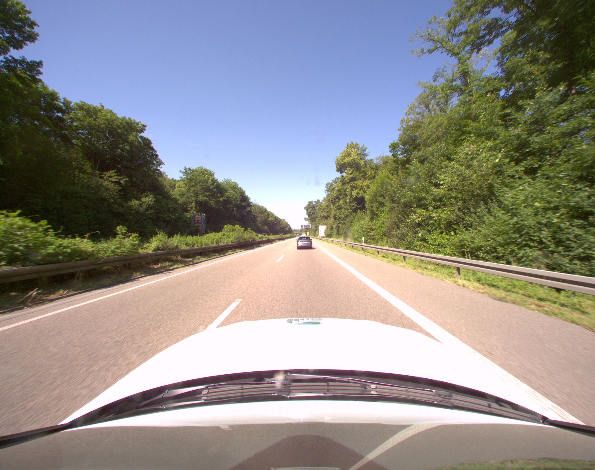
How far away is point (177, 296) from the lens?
5.74 m

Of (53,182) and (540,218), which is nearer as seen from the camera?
(540,218)

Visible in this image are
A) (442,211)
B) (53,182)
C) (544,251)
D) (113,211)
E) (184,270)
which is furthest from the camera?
(113,211)

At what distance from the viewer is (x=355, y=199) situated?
132ft

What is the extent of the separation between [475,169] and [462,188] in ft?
8.21

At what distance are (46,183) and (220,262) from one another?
19410mm

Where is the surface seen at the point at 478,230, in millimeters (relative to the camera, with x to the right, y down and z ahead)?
(7463, -152, 9402)

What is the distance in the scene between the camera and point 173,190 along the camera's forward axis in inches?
2570

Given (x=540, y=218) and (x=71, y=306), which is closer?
(x=71, y=306)

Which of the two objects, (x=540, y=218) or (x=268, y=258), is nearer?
(x=540, y=218)

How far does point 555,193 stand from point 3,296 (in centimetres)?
1562

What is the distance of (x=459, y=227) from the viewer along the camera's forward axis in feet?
37.1

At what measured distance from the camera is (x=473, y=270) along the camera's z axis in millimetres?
6549

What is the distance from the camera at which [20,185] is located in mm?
19343

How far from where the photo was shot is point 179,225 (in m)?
42.0

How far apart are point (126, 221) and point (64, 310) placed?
103ft

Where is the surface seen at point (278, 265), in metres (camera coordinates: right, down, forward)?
(-1.23, 1.62, 11.55)

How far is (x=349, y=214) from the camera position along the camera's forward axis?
41484 mm

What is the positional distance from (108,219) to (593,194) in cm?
3826

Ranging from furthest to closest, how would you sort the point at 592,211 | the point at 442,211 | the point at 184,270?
the point at 442,211 > the point at 184,270 > the point at 592,211

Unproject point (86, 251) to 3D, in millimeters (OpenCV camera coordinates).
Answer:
(-6589, 534, 6808)

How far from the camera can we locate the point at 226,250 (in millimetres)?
20748

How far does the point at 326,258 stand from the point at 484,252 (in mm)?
8286
